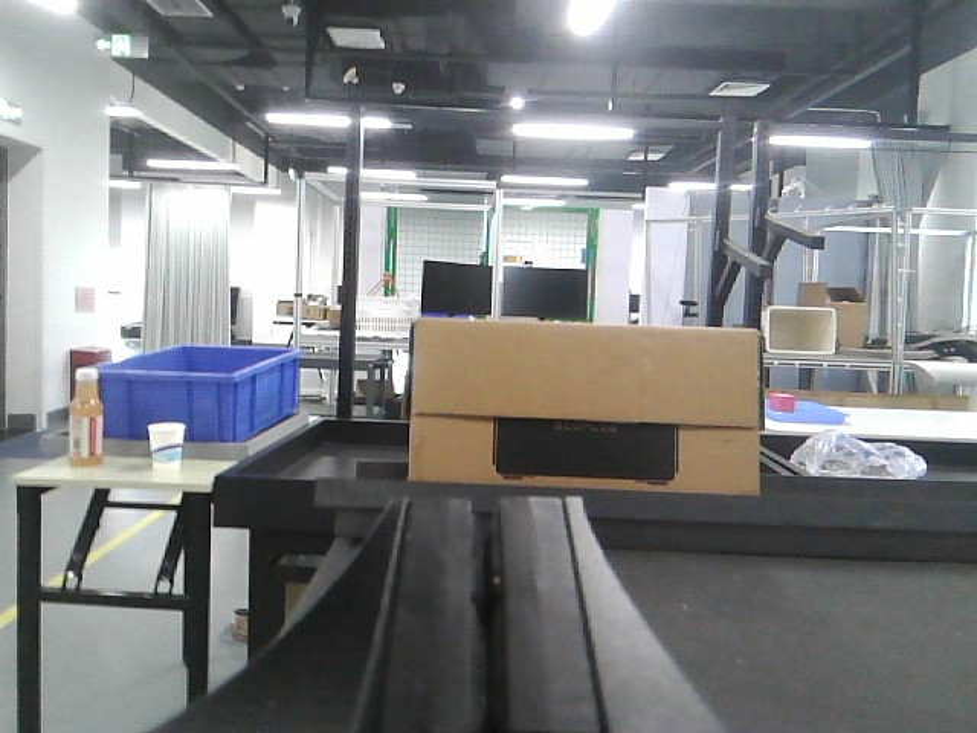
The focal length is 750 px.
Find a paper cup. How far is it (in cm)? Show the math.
Location: (168, 443)
Edges: (165, 421), (169, 463)
Size in the image = √((169 − 165)² + (463 − 421)²) = 42 px
Actual size ≈ 8.0 cm
Depth = focal length × actual size / size in the image = 750 × 8.0 / 42 = 142.9 cm
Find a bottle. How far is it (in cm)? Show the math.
Location: (84, 419)
Edges: (86, 368), (86, 464)
Size in the image = 464 − 368 = 96 px
Actual size ≈ 18.9 cm
Depth = focal length × actual size / size in the image = 750 × 18.9 / 96 = 147.7 cm
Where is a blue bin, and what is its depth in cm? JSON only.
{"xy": [199, 391], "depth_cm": 155.7}
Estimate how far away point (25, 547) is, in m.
1.420
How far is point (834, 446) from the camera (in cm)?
172.3
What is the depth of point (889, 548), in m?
0.957
